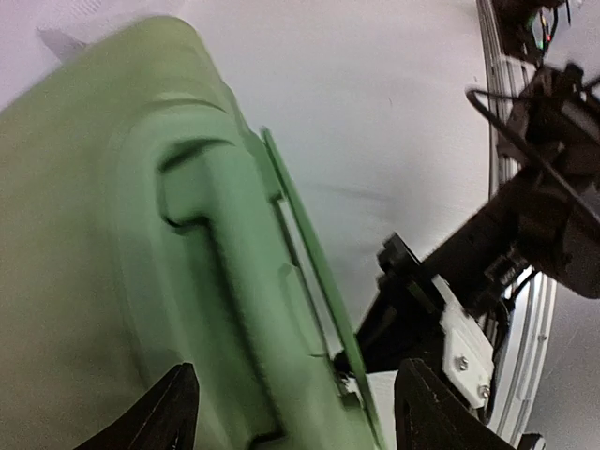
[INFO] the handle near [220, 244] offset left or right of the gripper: left 3cm
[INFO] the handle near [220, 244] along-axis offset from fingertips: 6cm
